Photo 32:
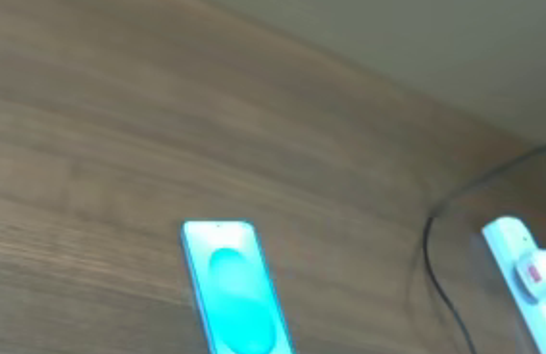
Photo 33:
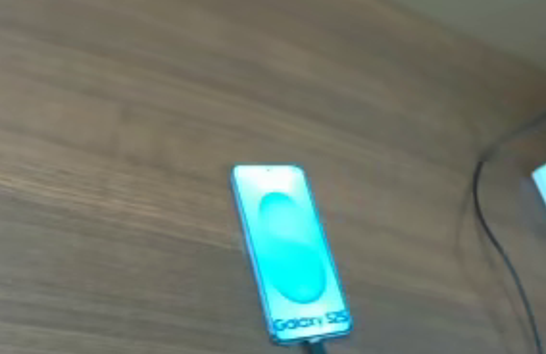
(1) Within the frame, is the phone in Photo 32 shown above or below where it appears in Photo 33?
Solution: below
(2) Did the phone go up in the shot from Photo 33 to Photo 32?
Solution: no
